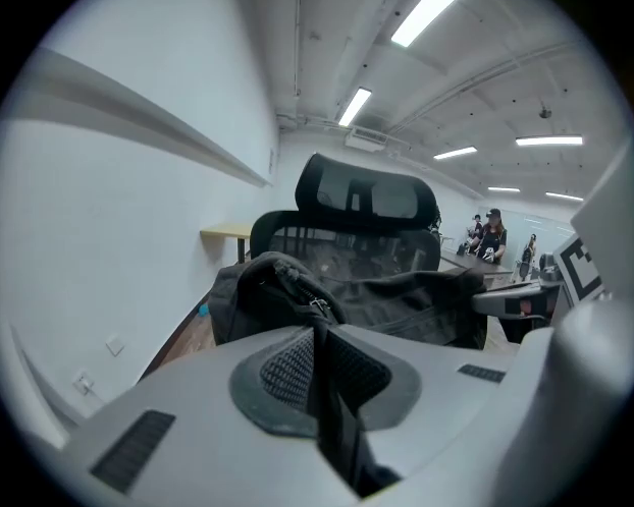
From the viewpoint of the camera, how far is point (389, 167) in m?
3.78

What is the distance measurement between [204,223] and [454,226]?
6.83 metres

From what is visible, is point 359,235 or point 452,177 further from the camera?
point 452,177

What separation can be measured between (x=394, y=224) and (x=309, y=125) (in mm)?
4068

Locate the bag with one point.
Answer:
(347, 295)

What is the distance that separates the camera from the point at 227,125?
104.4 cm

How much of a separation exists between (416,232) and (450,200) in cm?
603.6

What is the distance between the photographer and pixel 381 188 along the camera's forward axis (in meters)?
0.34

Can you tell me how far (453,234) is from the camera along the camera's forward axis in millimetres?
4506

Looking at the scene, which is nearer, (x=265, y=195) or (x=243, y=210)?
(x=243, y=210)

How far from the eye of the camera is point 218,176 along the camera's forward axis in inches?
51.72

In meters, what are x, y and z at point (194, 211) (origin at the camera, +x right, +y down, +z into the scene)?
(-1.001, -0.341, 1.028)

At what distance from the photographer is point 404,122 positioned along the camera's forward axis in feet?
7.97

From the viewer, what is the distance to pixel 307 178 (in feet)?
0.92

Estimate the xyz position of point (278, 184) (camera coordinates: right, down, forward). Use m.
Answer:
(-0.980, -1.766, 3.665)

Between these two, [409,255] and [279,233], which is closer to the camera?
[279,233]

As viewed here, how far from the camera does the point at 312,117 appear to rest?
2.60 metres

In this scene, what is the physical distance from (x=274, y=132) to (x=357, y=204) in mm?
3655
